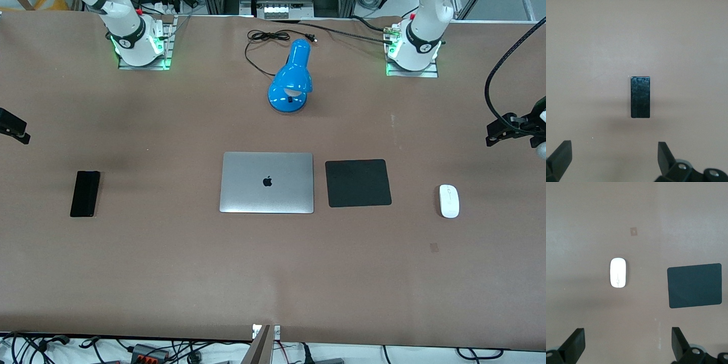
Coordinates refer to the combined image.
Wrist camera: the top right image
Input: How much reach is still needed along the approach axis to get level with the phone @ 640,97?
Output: 389 mm or so.
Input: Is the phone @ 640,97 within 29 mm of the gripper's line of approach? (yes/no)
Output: No.
